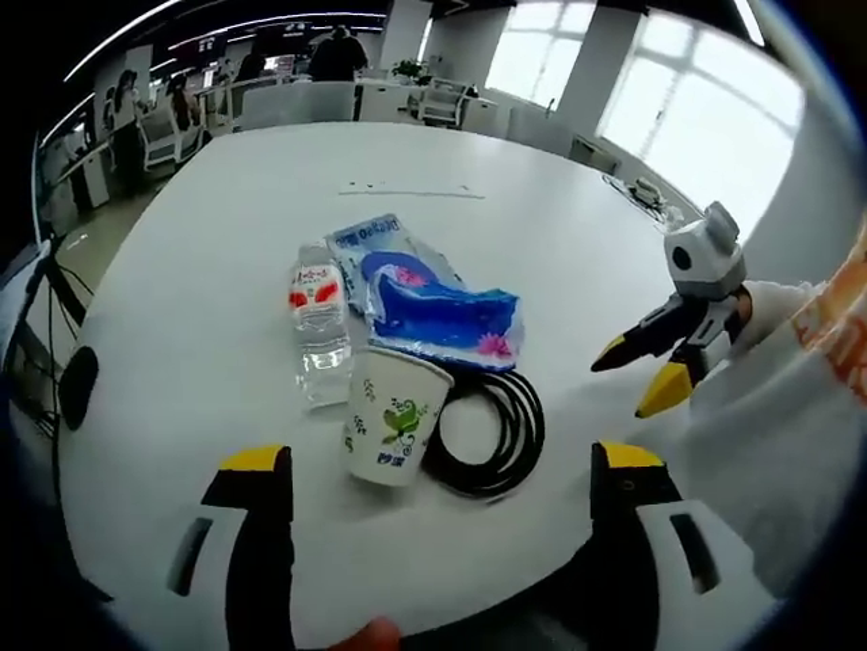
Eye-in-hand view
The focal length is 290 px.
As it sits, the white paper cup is 7.7cm tall.
